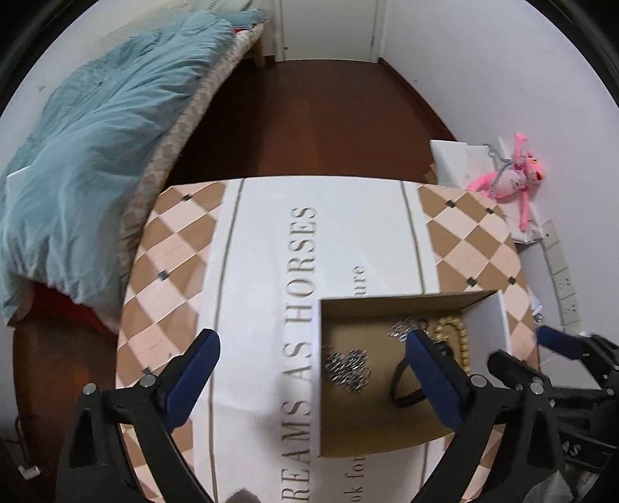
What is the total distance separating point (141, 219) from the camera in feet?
1.104

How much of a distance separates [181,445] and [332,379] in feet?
0.610

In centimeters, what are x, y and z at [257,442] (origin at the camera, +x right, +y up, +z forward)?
(-5.3, -17.6, 18.2)

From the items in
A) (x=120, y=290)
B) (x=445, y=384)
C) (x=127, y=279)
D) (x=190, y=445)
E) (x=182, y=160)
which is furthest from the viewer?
(x=182, y=160)

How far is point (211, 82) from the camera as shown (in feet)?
1.772

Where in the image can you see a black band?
[402, 383]

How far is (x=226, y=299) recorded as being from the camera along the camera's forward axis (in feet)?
0.797

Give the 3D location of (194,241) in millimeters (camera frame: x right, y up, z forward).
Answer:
(-146, 27, 272)

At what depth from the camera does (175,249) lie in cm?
26.7

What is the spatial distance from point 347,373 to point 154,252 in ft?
0.907

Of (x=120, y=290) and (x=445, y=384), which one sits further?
(x=120, y=290)

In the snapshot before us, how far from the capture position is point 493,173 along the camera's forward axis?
60.4 cm

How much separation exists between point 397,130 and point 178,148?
109.9 centimetres

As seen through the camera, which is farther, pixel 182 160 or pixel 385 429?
pixel 182 160

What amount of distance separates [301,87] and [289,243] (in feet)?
5.017

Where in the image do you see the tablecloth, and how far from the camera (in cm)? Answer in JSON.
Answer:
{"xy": [263, 248], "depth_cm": 26.9}

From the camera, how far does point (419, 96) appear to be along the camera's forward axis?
1.151 m

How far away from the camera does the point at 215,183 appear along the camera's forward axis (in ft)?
1.024

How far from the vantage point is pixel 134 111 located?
263 mm
